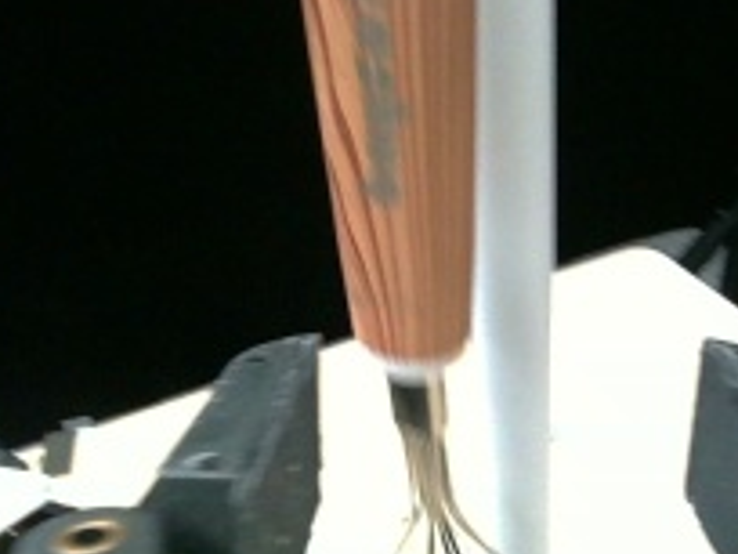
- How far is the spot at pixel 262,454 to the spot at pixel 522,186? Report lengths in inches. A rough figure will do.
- 4 inches.
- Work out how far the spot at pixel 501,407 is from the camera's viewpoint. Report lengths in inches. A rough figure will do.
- 7 inches.
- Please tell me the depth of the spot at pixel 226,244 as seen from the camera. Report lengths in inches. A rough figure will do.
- 49 inches.
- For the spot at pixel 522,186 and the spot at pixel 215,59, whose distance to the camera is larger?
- The spot at pixel 215,59.
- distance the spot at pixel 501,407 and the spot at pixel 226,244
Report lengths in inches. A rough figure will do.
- 43 inches.
